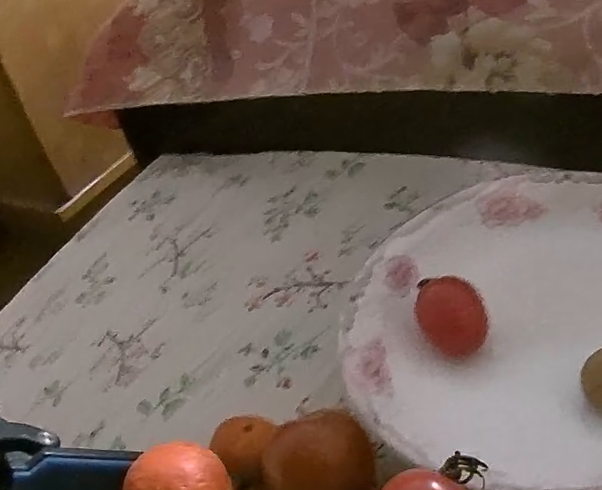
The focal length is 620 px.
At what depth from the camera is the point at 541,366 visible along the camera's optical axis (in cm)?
24.2

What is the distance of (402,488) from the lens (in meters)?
0.13

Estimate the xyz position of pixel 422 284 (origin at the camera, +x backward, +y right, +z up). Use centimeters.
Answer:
(-26.7, 5.3, -1.7)

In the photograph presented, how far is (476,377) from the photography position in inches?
9.78

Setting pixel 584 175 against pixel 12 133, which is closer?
pixel 584 175

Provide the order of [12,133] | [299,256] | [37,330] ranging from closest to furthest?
[299,256]
[37,330]
[12,133]

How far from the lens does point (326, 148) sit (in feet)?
1.48

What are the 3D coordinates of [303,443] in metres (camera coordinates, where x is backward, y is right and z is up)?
(-0.214, 0.000, -0.070)

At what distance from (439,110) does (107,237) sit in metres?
0.26

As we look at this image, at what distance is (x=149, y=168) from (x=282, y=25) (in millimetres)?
180

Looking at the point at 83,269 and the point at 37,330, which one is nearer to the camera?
the point at 37,330

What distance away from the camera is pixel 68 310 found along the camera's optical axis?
0.41 meters

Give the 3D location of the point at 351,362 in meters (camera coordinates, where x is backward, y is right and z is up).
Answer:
(-0.244, 0.020, -0.047)

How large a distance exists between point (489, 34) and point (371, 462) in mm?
246

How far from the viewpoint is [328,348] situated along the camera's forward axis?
301 mm

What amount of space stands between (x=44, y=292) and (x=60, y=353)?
8.2 cm

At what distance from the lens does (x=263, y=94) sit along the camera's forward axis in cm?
44.5

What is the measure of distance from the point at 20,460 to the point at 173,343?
183mm

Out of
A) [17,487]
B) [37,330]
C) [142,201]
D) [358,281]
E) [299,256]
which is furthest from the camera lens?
[142,201]

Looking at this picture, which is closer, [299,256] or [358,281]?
[358,281]

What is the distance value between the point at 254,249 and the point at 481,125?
0.16 metres

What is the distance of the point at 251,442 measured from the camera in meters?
0.24

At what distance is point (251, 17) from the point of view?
0.44m
